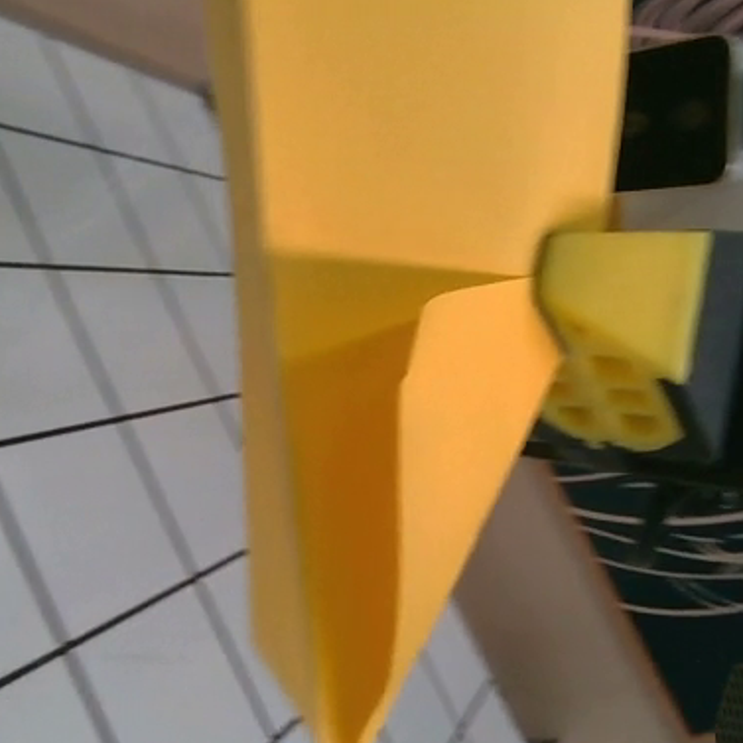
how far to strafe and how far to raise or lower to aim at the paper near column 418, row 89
That's 13 mm right and 63 mm up.

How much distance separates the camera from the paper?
About 133 mm from the camera.

